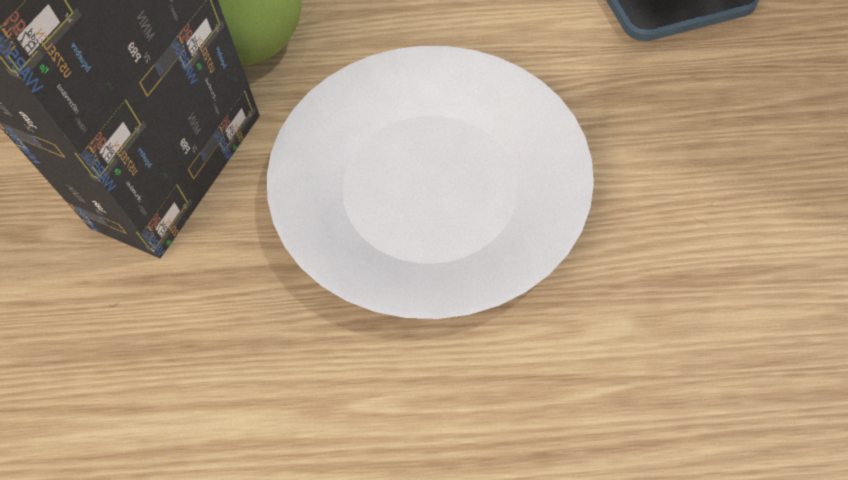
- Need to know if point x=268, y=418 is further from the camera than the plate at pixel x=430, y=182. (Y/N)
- N
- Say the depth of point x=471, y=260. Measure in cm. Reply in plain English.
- From the viewpoint of this photo, point x=471, y=260 is 32 centimeters away.
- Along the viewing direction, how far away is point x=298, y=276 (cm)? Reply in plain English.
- The camera sees point x=298, y=276 at a depth of 32 centimeters.
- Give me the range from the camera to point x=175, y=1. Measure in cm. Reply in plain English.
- The image puts point x=175, y=1 at a depth of 28 centimeters.
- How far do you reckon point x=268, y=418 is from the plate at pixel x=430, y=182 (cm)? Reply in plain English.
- The Euclidean distance from point x=268, y=418 to the plate at pixel x=430, y=182 measures 13 centimeters.
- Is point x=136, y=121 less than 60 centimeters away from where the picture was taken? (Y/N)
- Y
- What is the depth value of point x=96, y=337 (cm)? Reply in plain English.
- The camera depth at point x=96, y=337 is 31 centimeters.
